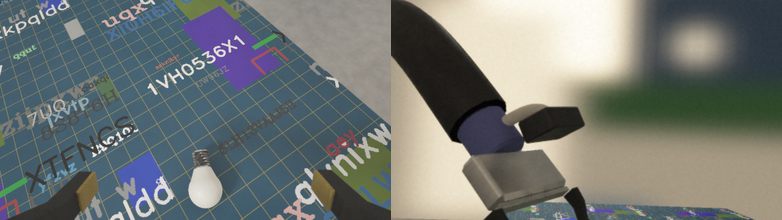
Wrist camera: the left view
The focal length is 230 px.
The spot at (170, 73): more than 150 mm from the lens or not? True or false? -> true
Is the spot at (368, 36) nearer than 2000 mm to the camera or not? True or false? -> true
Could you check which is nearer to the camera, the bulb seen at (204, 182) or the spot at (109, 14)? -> the bulb seen at (204, 182)
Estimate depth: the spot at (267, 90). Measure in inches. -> approx. 8.7 in
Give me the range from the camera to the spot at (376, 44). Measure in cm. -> approx. 114.8 cm
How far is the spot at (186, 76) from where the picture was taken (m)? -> approx. 0.237 m
